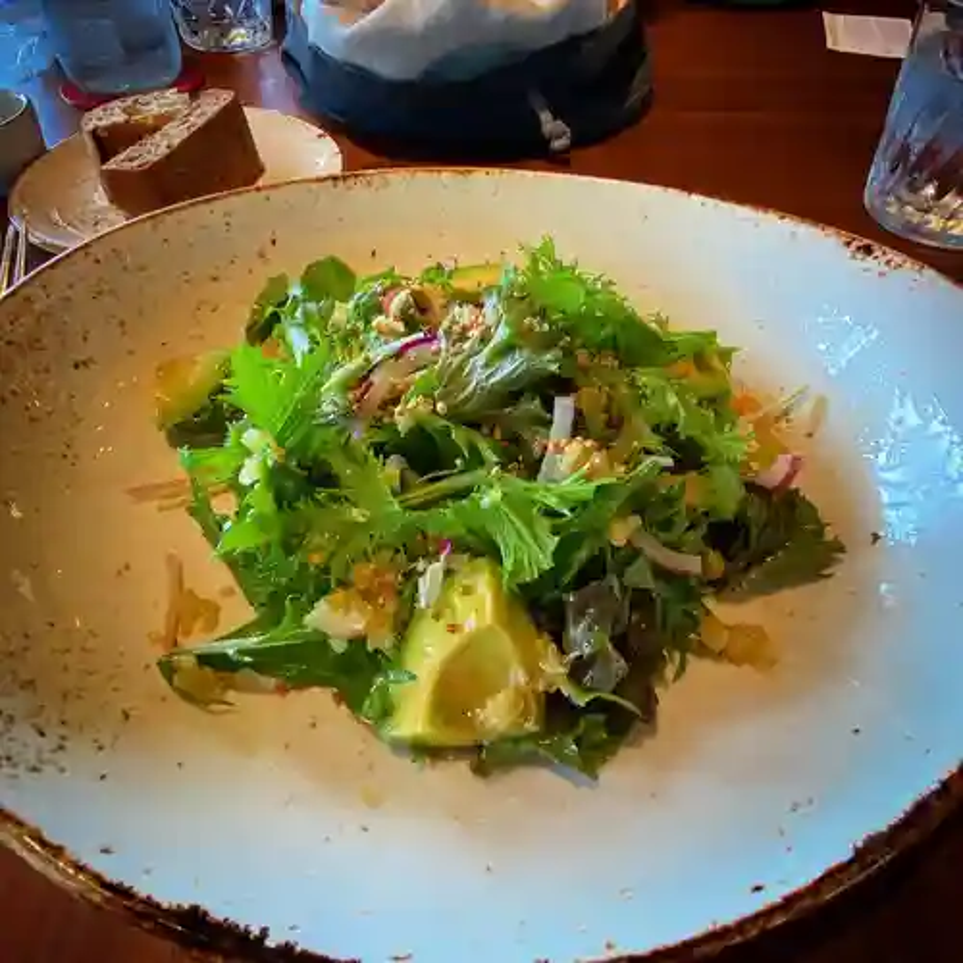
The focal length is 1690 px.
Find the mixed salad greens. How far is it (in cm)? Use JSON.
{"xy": [482, 507], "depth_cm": 46.6}
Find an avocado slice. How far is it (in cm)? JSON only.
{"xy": [470, 667], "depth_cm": 44.9}
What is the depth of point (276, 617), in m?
0.477
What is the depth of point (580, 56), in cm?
67.2
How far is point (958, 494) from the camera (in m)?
0.485
